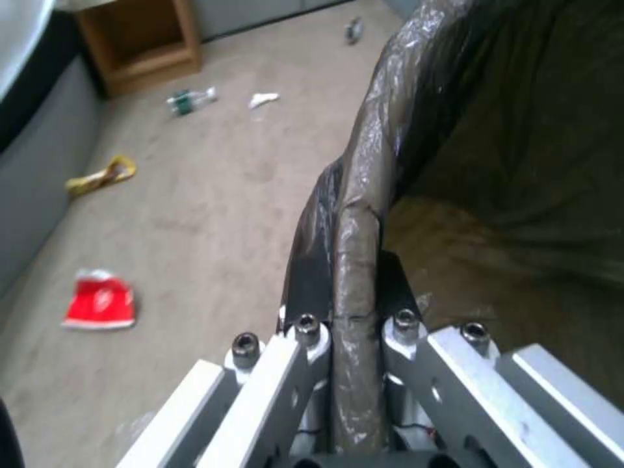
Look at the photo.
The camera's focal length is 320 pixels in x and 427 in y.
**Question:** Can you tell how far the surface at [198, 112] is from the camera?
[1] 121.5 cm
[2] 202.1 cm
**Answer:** 1

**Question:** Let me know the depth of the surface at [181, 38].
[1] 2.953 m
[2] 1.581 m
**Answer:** 2

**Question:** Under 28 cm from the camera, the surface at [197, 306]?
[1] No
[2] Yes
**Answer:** 1

